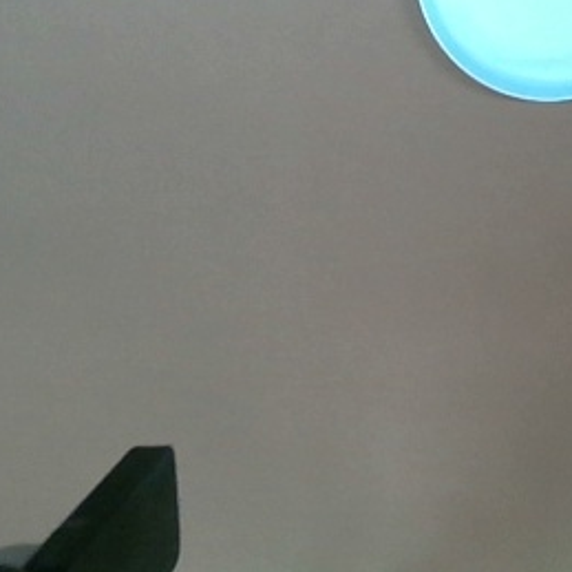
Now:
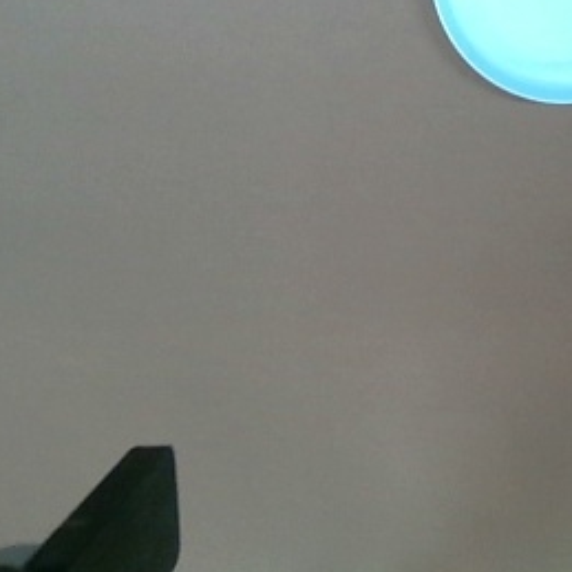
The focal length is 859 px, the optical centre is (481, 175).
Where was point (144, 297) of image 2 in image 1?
[137, 301]
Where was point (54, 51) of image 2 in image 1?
[42, 58]
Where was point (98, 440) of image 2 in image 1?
[94, 445]
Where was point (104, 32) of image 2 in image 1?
[92, 38]
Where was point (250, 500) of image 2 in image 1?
[247, 503]
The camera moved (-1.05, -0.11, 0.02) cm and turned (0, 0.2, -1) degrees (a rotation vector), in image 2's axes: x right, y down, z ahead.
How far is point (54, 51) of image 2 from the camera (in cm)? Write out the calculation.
Match in image 1: (42, 58)
Lens distortion: small
Without the rotation = (42, 58) rotated by (0, -0.2, 1) degrees = (40, 50)
Parallax in x = 40 - 54 = -14 px
Pixels from centre = 40 - 481 = -441 px
Depth = (focal length * move right - pixels from centre * move ahead) / parallax = (859 * (-1.05) - (-441) * 0.02) / (-14) = (-901.95 - (-8.82)) / (-14) = -893.13 / (-14) = 63.8 cm
